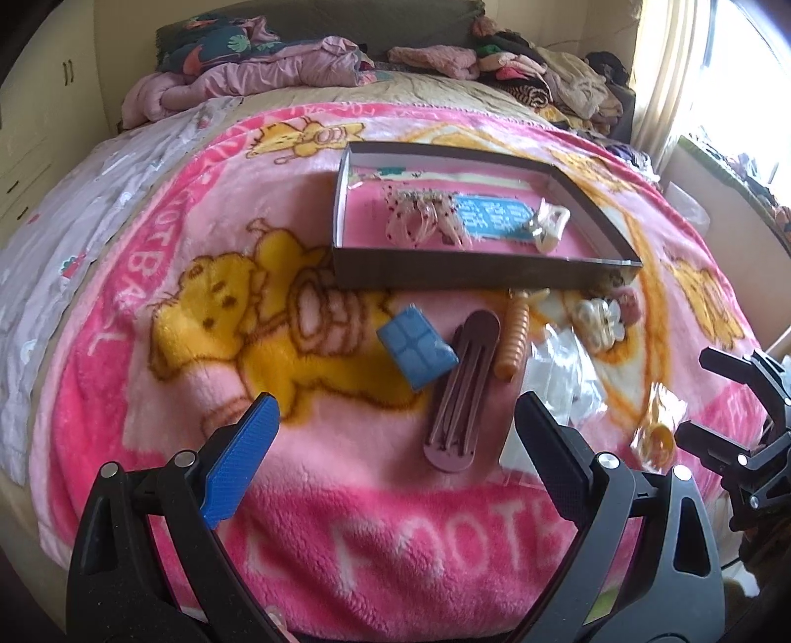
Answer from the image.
<question>If a hook dragged the orange spiral clip at (517, 337) horizontally until it reached the nearer side edge of the picture, would it move left or right?</question>
<answer>right</answer>
<question>In a depth image where larger numbers mean farther from the camera, which would have the larger value, the blue card at (494, 217) or the maroon hair clip at (464, 386)?</question>
<answer>the blue card</answer>
<question>Turn the image a quarter turn counterclockwise. Which of the blue card at (494, 217) or the blue square clip at (415, 346) would then be further right?</question>
<answer>the blue square clip</answer>
<question>Would pulling the orange spiral clip at (517, 337) to the left bring it closer to the centre of the photo?</question>
<answer>yes</answer>
<question>If the gripper traveled in a straight line from the camera to each object, which trip would be shorter, the blue card at (494, 217) or the orange spiral clip at (517, 337)?</question>
<answer>the orange spiral clip</answer>
